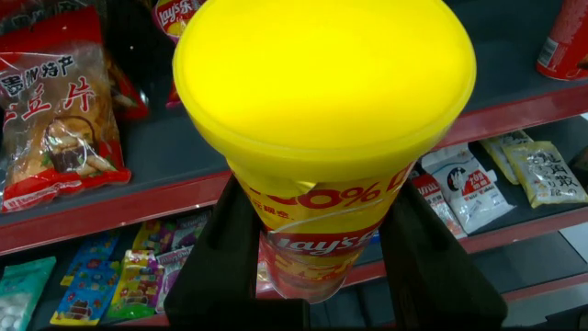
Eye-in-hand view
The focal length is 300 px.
Comparing point (114, 163) with point (141, 130), the nearer to the camera is point (114, 163).
Between point (120, 287) and point (59, 144), the one that comes first in depth is point (59, 144).
The estimated distance from point (120, 287) to point (114, 163) is 47 cm.
From where the picture was taken, point (38, 32) is about 42 cm away.
In this image, the depth of point (118, 206) is roughly 37 cm.
The depth at point (100, 137) is 39 cm.
